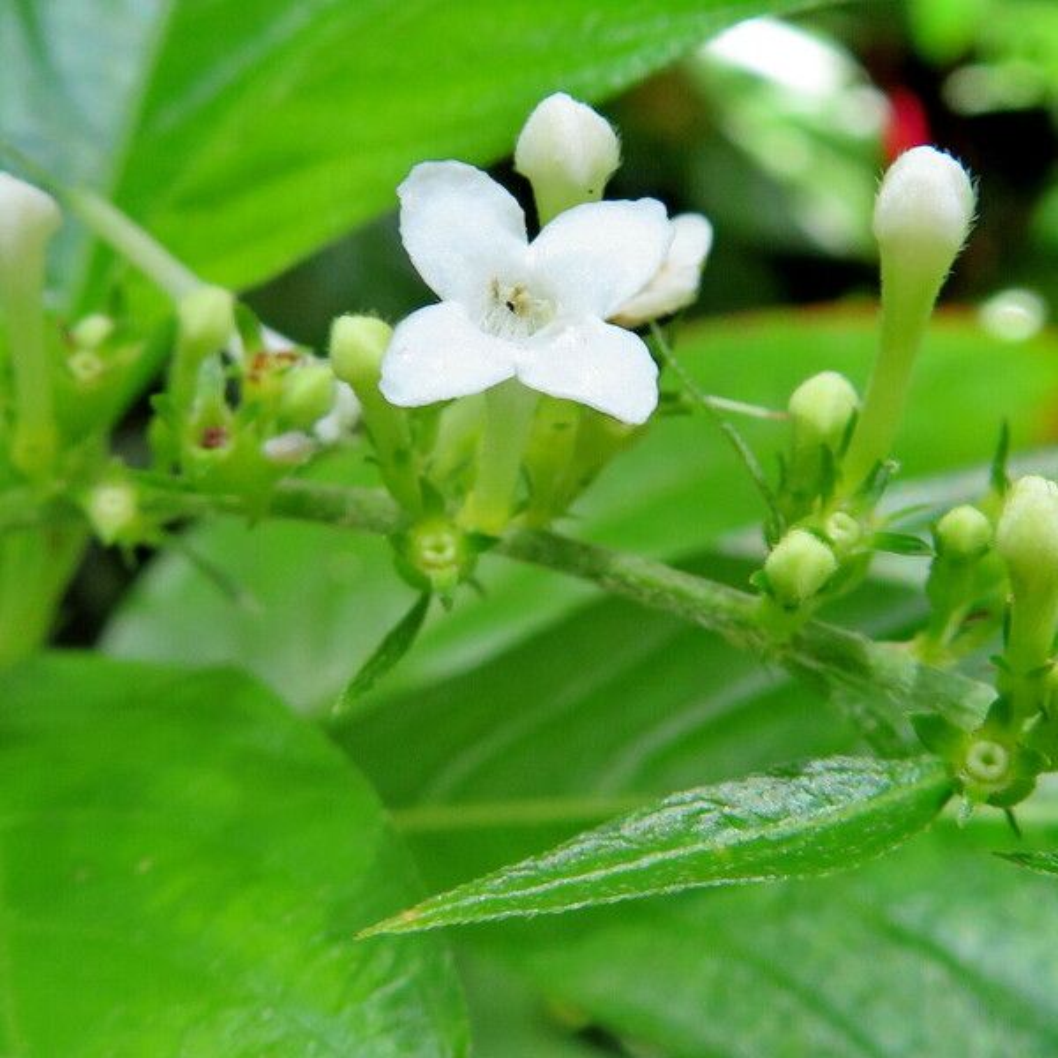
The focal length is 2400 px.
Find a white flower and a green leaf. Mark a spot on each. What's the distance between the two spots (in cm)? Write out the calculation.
White flower: pixel (524, 297), depth ≈ 12.7 cm
Green leaf: pixel (711, 841), depth ≈ 10.9 cm
Offset in the image plane ≈ 2.8 cm
Depth offset = 12.7 − 10.9 = 1.8 cm
Total distance = √(offset in the image plane² + depth offset²) = √(2.8² + 1.8²) = 3.3 cm
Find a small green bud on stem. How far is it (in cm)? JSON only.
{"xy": [376, 409], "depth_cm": 13.1}
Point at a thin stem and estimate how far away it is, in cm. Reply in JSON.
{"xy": [663, 588], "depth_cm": 13.0}
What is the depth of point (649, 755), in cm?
17.0
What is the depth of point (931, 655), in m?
0.129
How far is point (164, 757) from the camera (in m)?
0.145
